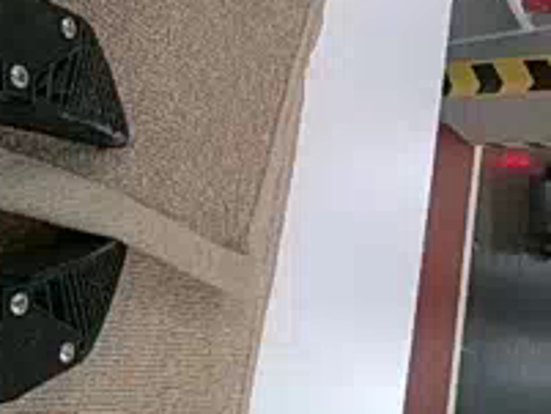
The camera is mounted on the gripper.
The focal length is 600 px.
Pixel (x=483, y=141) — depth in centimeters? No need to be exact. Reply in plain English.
Estimated at 272 centimetres.
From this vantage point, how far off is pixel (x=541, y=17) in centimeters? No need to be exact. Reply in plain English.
I'd estimate 189 centimetres.
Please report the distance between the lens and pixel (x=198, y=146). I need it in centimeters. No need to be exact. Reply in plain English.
I'd estimate 24 centimetres.
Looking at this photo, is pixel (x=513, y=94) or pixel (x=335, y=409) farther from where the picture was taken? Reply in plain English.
The more distant is pixel (x=513, y=94).
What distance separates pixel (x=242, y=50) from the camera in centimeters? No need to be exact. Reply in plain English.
Pixel (x=242, y=50) sits about 26 centimetres away.
